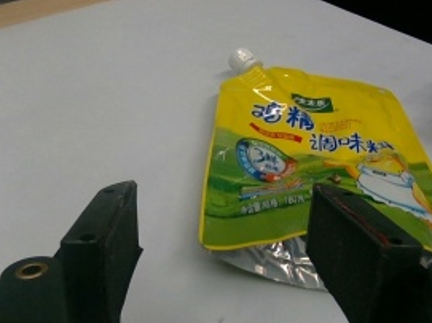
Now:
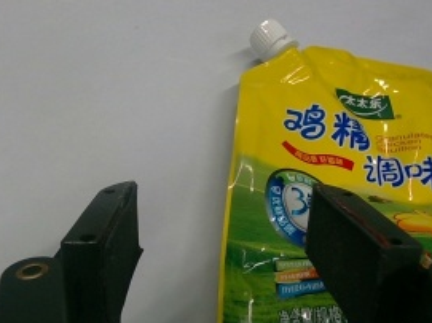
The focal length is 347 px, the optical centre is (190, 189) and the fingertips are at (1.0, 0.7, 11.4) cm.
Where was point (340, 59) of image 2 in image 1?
[296, 75]
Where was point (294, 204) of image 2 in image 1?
[255, 156]
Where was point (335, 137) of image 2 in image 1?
[288, 122]
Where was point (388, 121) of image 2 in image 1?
[328, 113]
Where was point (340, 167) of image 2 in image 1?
[292, 140]
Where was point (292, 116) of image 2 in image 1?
[257, 109]
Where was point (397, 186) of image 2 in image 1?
[332, 152]
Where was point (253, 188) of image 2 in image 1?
[226, 146]
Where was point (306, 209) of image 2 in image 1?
[264, 160]
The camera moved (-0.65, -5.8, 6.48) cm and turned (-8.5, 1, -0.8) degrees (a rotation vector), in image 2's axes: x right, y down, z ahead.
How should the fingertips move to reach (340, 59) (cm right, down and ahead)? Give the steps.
Same point in image 1: (296, 75)
Lens distortion: small
Corrected for the turn = (296, 75) rotated by (8.5, -1, 0.8) degrees = (298, 17)
Shift in x = 298 - 340 = -42 px
Pixels from centre = 298 - 190 = 108 px
Depth = (focal length · move right - pixels from centre · move ahead) / shift = (347 · (-0.65) - 108 · 6.48) / (-42) = (-225.55 - 699.84) / (-42) = -925.39 / (-42) = 22.0 cm
Right of the camera = (x - centre x) · depth / focal length = (340 - 190) · 22.0 / 347 = 9.5 cm
Down from the camera = (y - centre y) · depth / focal length = (59 - 189) · 22.0 / 347 = -8.2 cm
From the fingertips = (right, down, depth) - fingertips = (9.5, -8.2, 22.0) - (1.0, 0.7, 11.4) = (8.5, -8.9, 10.6) cm
Between the fingers? no
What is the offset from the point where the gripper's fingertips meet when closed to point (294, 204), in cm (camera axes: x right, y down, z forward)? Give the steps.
Same point in image 1: (255, 156)
Lens distortion: small
Corrected for the turn = (255, 156) rotated by (8.5, -1, 0.8) degrees = (251, 104)
Shift in y = 104 - 204 = -100 px
Pixels from centre = 104 - 189 = -85 px
Depth = (focal length · move down - pixels from centre · move ahead) / shift = (347 · (-5.8) - (-85) · 6.48) / (-100) = (-2012.6 - (-550.8)) / (-100) = -1461.8 / (-100) = 14.6 cm
Right of the camera = (x - centre x) · depth / focal length = (294 - 190) · 14.6 / 347 = 4.4 cm
Down from the camera = (y - centre y) · depth / focal length = (204 - 189) · 14.6 / 347 = 0.6 cm
From the fingertips = (right, down, depth) - fingertips = (4.4, 0.6, 14.6) - (1.0, 0.7, 11.4) = (3.4, -0.1, 3.2) cm
Between the fingers? no
